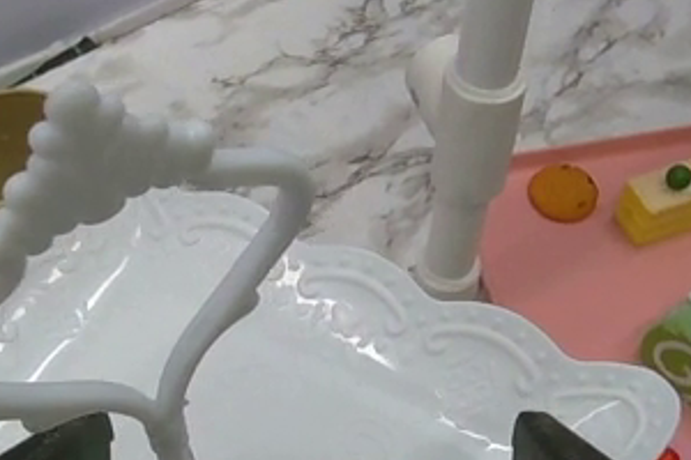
**Question:** if the fingers only open to 2 cm, is the small orange round pastry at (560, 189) too wide for them?
A) No B) Yes
**Answer:** B)

**Question:** Relative to the yellow cake slice at (657, 208), where is the small orange round pastry at (560, 189) along the camera's left/right, up/down and forward/back axes?
A) right by 4 cm / up by 2 cm / forward by 4 cm B) left by 4 cm / up by 2 cm / forward by 4 cm
**Answer:** B)

**Question:** What is the camera-frame offset (left/right, up/down, forward/back) of the pink tray at (590, 288) relative to the yellow cake slice at (657, 208)?
A) right by 4 cm / up by 4 cm / forward by 1 cm B) left by 4 cm / up by 4 cm / forward by 1 cm C) left by 4 cm / down by 4 cm / forward by 1 cm D) right by 4 cm / down by 4 cm / forward by 1 cm
**Answer:** C)

